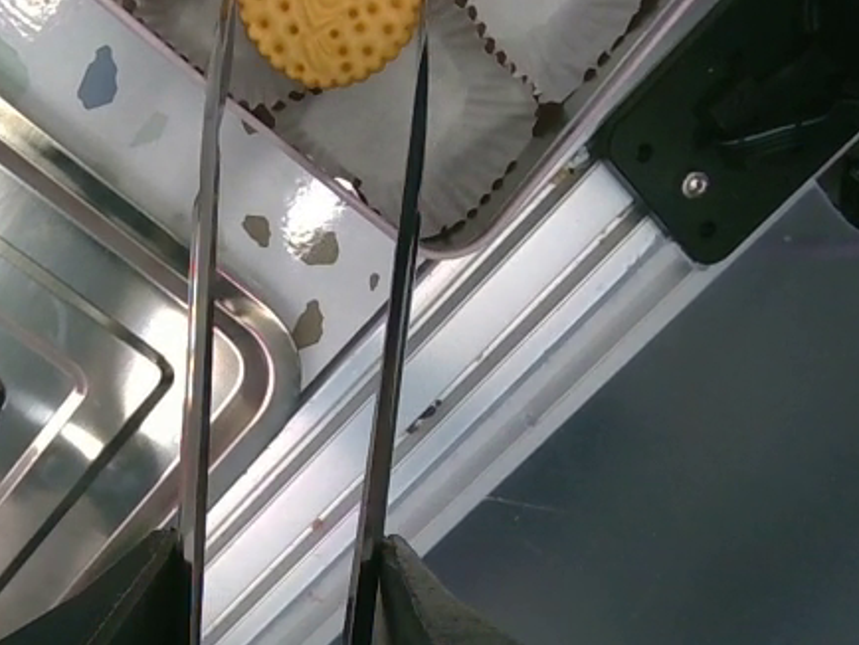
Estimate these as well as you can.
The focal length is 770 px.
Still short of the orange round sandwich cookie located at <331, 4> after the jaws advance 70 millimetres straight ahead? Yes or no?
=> Yes.
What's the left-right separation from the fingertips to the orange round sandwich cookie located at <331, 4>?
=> Right 12 millimetres.
